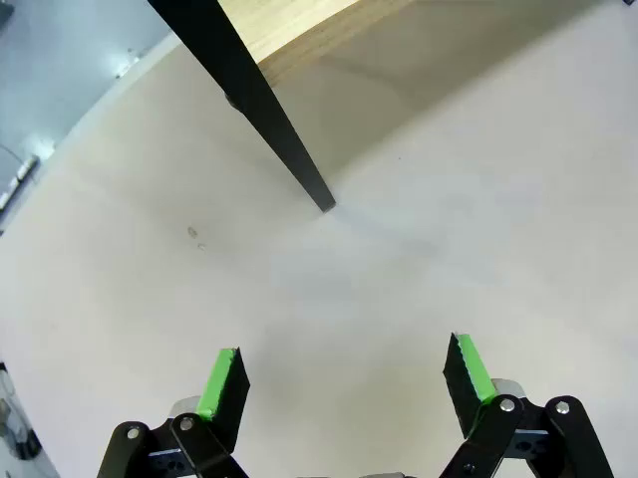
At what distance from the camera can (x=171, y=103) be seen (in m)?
0.264

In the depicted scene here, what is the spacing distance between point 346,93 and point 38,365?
0.373 m

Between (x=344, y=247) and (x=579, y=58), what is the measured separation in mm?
281

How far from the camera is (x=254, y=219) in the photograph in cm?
24.8

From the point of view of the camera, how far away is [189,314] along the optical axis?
9.72 inches

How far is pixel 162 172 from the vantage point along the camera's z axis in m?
0.259

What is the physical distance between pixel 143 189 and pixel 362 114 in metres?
0.180

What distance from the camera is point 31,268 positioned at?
268 mm

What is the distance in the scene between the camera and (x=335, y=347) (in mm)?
235

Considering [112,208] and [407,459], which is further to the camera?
[112,208]

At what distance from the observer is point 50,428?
0.830 ft

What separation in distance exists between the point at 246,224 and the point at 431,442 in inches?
7.96

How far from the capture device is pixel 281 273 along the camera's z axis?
24.3cm

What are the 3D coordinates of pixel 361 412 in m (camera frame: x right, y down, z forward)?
(0.024, 0.106, 0.229)

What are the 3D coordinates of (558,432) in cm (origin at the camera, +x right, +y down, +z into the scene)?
(6.3, 4.8, 7.6)

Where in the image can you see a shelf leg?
(261, 106)
